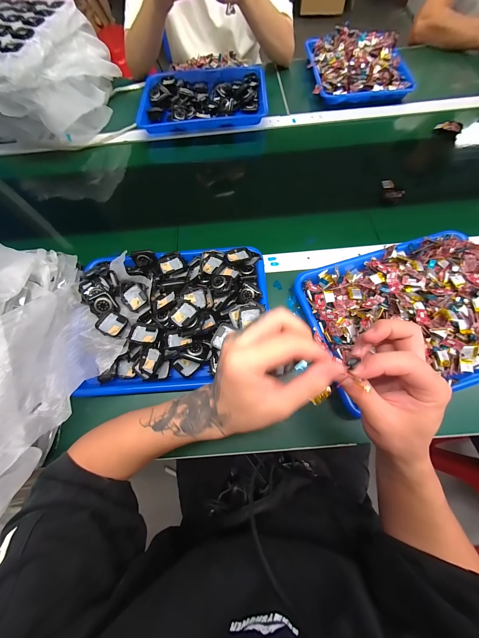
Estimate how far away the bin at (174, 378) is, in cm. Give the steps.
Edges: (86, 267), (263, 267)
Real size ~ 29.9 cm
Size in the image = 263 - 86 = 177 px
Focal length ~ 220 px
Depth = focal length * real size / size in the image = 220 * 29.9 / 177 = 37.2 cm
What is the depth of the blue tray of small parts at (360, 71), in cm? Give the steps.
Edges: (308, 65), (407, 65)
Real size ~ 27.9 cm
Size in the image = 407 - 308 = 99 px
Depth = focal length * real size / size in the image = 220 * 27.9 / 99 = 62.0 cm
